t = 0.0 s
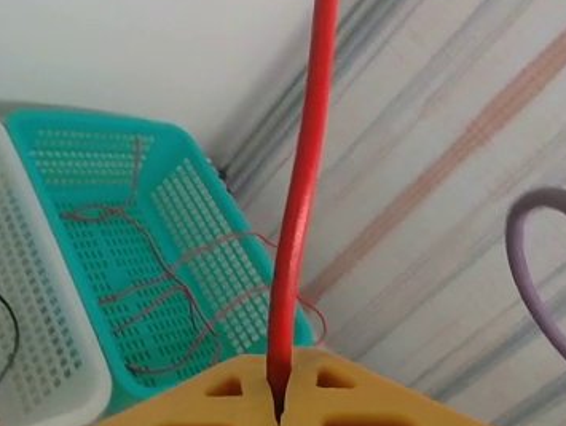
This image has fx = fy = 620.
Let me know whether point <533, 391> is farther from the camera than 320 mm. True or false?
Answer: true
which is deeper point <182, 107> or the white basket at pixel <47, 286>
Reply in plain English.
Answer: Comparing point <182, 107> with the white basket at pixel <47, 286>, the object at greater depth is point <182, 107>.
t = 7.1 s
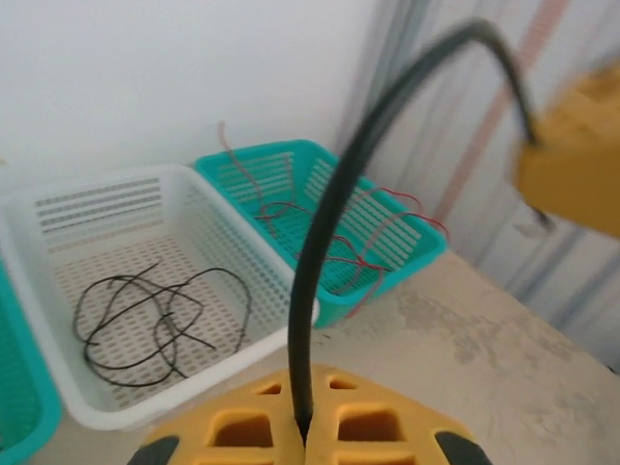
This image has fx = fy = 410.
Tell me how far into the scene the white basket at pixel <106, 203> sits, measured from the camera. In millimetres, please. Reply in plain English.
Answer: The image puts the white basket at pixel <106, 203> at a depth of 565 mm.
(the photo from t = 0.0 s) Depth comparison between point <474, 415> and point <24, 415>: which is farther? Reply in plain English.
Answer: Given point <474, 415> and point <24, 415>, the farther one from the lens is point <474, 415>.
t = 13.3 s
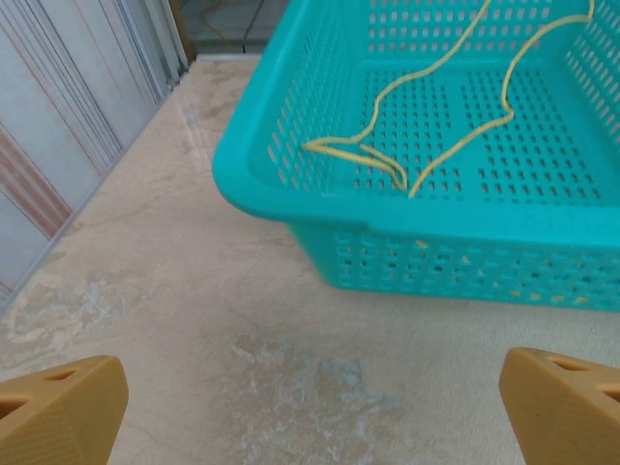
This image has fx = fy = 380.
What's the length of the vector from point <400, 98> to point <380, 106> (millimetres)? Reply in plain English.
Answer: Measured point to point, point <400, 98> and point <380, 106> are 24 mm apart.
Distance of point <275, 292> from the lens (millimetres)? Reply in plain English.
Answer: The image puts point <275, 292> at a depth of 229 mm.
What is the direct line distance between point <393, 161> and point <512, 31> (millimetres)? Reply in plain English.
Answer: Measured point to point, point <393, 161> and point <512, 31> are 196 mm apart.
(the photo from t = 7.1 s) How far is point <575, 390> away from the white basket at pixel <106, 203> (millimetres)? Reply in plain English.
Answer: The straight-line distance between point <575, 390> and the white basket at pixel <106, 203> is 731 mm.
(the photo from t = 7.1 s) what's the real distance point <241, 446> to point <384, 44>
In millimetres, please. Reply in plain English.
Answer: A straight line from point <241, 446> to point <384, 44> would be 901 mm long.
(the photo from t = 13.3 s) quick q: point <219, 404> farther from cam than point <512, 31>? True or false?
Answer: false
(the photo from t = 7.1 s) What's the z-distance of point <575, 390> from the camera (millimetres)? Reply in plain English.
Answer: From where the picture was taken, point <575, 390> is about 595 mm away.
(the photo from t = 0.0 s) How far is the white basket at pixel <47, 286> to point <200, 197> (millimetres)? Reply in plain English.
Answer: The white basket at pixel <47, 286> and point <200, 197> are 287 mm apart.
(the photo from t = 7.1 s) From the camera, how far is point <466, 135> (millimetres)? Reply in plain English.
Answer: Measured from the camera, point <466, 135> is 794 mm away.
